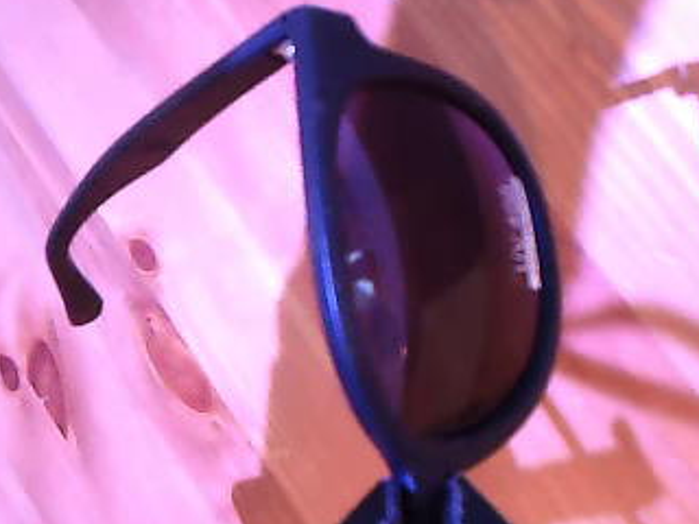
Question: Tell me how far into the scene the spot at (206,186) sits, measured from the camera.
[1] 0.47 metres
[2] 0.31 metres
Answer: 2

Question: depth check: the spot at (612,402) vs the spot at (278,337), which is farther
[1] the spot at (278,337)
[2] the spot at (612,402)
Answer: 1

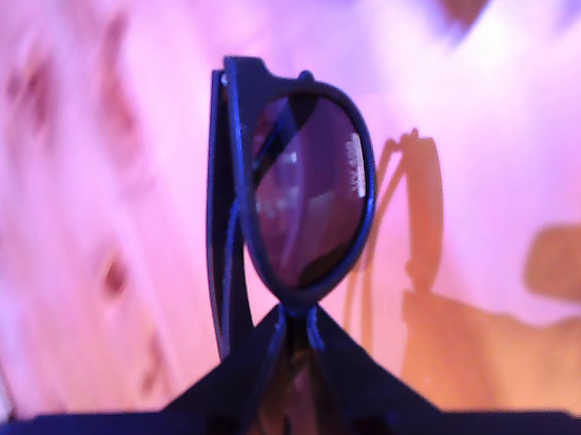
Question: Tell me how far into the scene the spot at (157,325) sits, measured from the camera.
[1] 1.81 metres
[2] 0.54 metres
[3] 0.30 metres
[4] 0.99 metres
Answer: 3

Question: depth check: the spot at (530,147) vs the spot at (58,321), which is farther
[1] the spot at (530,147)
[2] the spot at (58,321)
Answer: 2

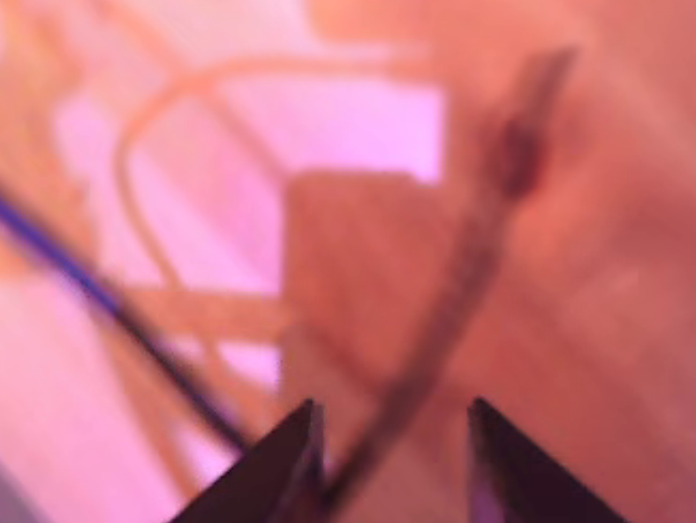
Question: Tell me how far into the scene the spot at (168,356) sits, measured from the camera.
[1] 0.12 metres
[2] 0.06 metres
[3] 0.03 metres
[4] 0.24 metres
Answer: 4

